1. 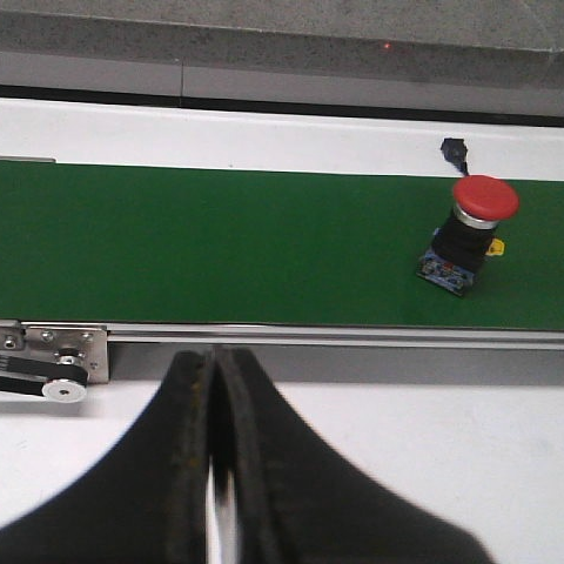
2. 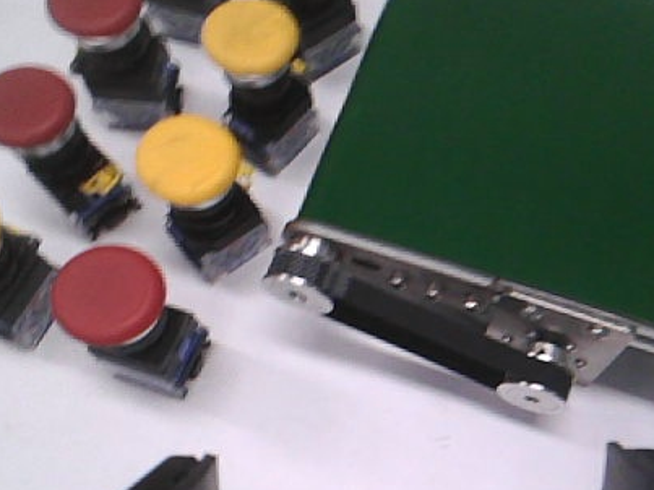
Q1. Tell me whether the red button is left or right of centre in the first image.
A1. Right.

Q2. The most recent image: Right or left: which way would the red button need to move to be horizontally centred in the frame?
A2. Right.

